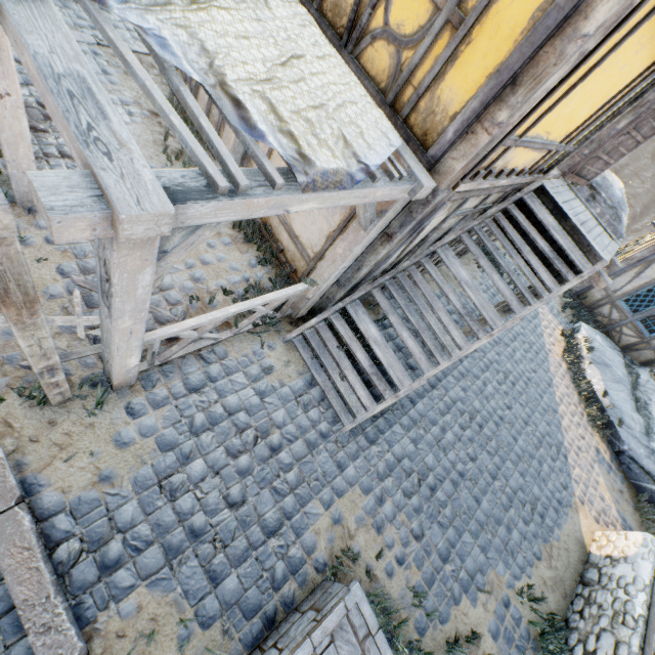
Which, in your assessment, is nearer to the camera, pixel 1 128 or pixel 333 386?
pixel 1 128

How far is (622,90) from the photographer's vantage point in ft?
13.3

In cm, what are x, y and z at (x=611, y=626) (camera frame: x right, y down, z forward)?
(438, 461, 505)

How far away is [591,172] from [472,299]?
4.57 meters

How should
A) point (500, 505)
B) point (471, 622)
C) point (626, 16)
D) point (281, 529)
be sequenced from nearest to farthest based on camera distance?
1. point (626, 16)
2. point (281, 529)
3. point (471, 622)
4. point (500, 505)

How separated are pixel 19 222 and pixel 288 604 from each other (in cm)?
564

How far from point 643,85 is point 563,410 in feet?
23.3

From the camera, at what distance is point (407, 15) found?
127 inches

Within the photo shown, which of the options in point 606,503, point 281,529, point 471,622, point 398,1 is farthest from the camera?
point 606,503

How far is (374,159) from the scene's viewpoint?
2.83 meters

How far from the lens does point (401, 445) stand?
18.0 ft

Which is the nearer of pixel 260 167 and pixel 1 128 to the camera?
pixel 260 167

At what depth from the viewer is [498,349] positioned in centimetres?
835

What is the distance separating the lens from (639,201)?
34719mm

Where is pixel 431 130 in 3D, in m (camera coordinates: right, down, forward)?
(1.09, -2.06, 3.42)

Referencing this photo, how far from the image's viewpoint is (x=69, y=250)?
4.27 meters

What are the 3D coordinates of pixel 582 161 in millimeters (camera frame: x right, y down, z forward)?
(5004, -3259, 6418)

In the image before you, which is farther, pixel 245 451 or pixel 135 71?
pixel 245 451

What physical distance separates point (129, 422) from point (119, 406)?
22 centimetres

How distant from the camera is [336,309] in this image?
5.31m

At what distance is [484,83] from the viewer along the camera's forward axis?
117 inches

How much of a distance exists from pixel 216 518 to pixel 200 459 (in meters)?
0.68

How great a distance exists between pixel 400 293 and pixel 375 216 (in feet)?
6.60
